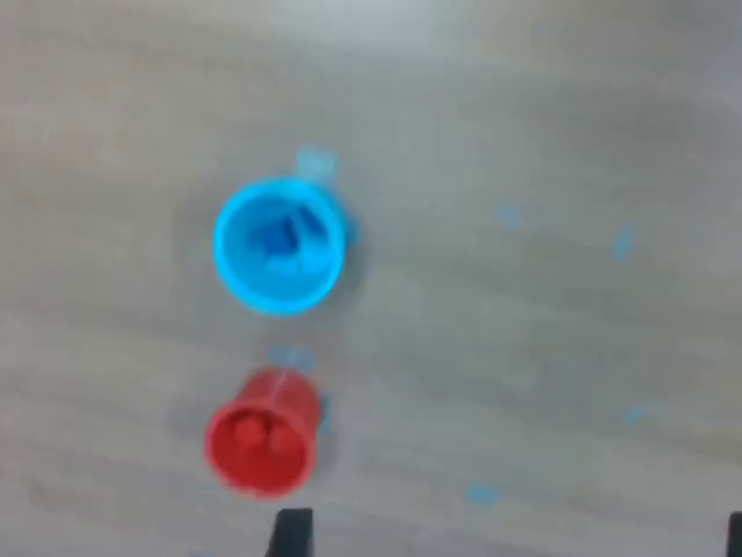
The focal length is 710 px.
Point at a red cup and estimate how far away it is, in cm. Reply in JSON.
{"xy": [261, 449], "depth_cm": 65.9}
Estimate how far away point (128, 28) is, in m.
0.556
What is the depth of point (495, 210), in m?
0.571
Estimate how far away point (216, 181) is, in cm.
59.3
